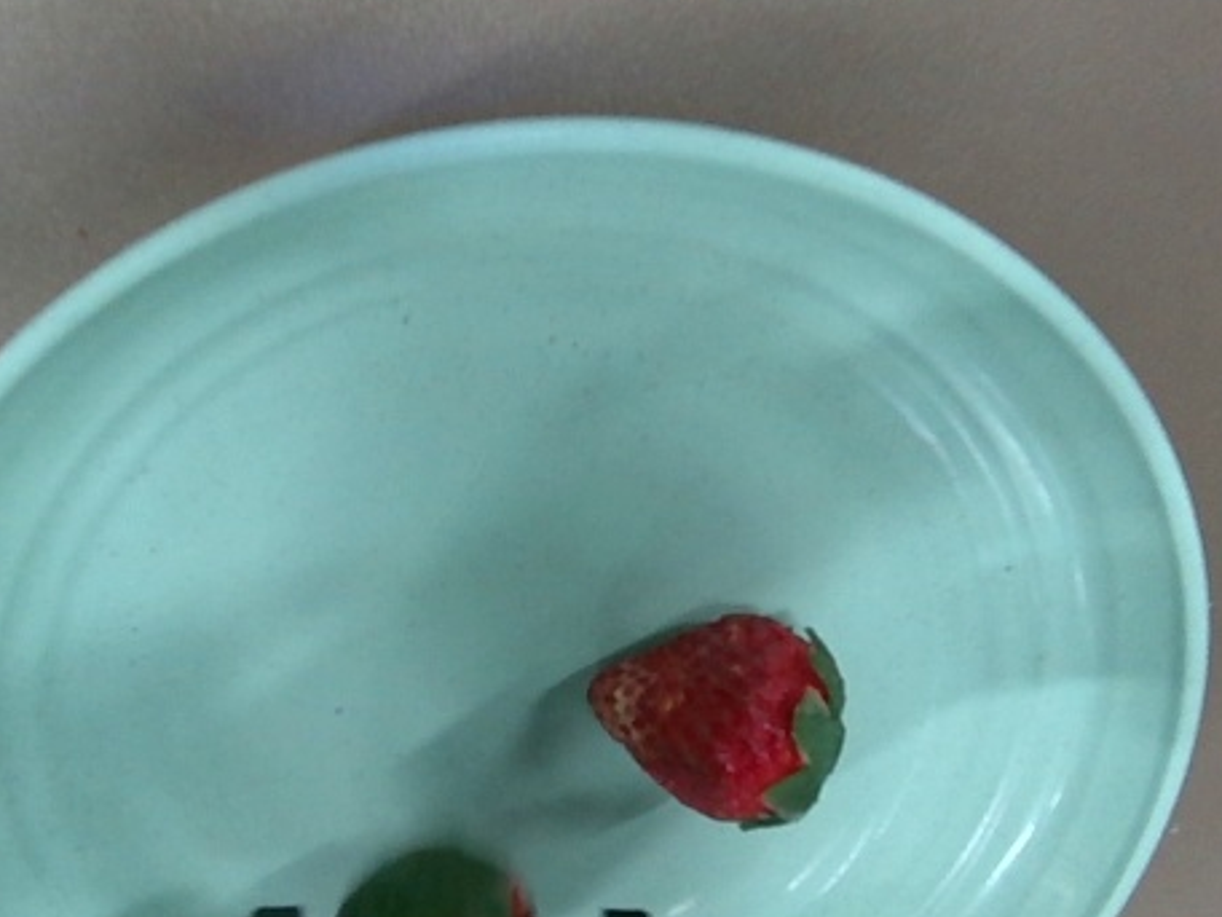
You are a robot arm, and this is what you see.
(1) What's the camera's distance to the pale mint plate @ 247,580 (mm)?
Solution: ~152 millimeters
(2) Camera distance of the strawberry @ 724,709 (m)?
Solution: ~0.147 meters
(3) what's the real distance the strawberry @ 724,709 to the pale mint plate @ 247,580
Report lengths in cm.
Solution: ~7.1 centimeters
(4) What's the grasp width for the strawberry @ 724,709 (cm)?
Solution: ~3.0 centimeters
